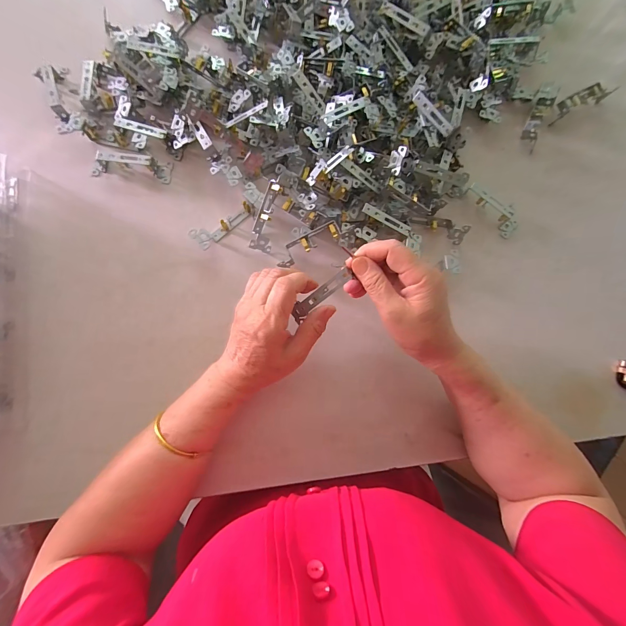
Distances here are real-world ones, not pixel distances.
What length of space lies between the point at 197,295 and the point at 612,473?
4.002ft

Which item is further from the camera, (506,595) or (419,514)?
(419,514)

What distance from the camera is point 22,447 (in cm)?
34.5

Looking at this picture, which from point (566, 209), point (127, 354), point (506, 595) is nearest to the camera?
point (506, 595)

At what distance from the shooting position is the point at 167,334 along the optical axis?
382 mm

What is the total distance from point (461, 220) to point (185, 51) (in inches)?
18.02

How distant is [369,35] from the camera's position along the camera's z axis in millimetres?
430

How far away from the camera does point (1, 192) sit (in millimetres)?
383

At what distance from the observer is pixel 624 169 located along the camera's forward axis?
471 mm

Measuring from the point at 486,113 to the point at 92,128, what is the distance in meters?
0.555

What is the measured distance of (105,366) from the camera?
369 millimetres

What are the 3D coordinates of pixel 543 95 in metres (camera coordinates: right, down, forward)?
(0.344, -0.324, 0.450)

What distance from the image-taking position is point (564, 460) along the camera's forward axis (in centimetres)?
30.7

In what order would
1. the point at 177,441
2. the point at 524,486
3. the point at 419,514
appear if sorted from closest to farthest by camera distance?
the point at 419,514 → the point at 177,441 → the point at 524,486

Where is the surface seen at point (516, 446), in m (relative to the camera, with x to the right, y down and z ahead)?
(0.209, 0.137, 0.309)

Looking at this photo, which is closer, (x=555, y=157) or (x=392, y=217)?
(x=392, y=217)

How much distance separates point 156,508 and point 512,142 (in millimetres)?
657

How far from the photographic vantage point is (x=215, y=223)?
41.1 cm

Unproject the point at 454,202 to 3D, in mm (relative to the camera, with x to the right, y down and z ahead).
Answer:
(202, -157, 430)

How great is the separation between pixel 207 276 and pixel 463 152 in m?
0.423

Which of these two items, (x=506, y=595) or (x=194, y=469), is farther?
(x=194, y=469)

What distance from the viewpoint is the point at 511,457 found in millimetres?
317

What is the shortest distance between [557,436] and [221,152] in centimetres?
53.4
